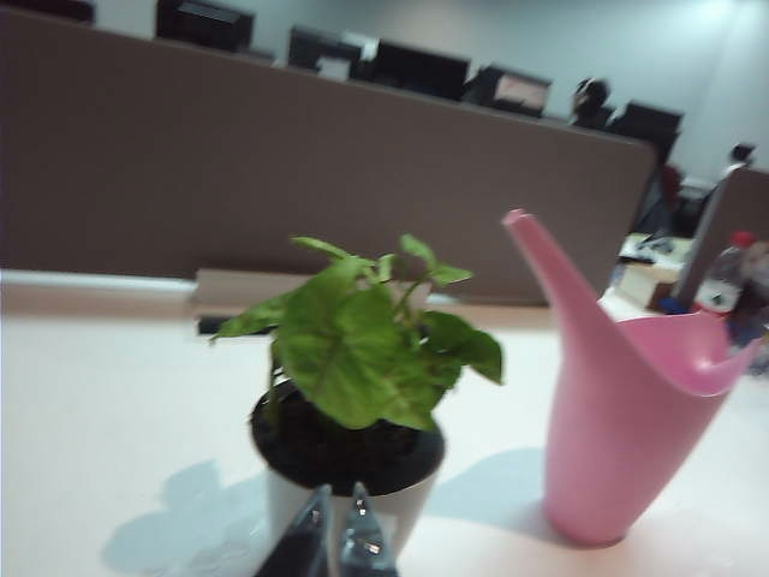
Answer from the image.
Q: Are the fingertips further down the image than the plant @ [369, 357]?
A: Yes.
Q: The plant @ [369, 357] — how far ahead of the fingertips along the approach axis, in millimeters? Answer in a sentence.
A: I'd say 143 mm.
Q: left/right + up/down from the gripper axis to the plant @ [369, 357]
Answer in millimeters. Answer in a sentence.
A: Go 4 mm to the left and 72 mm down.
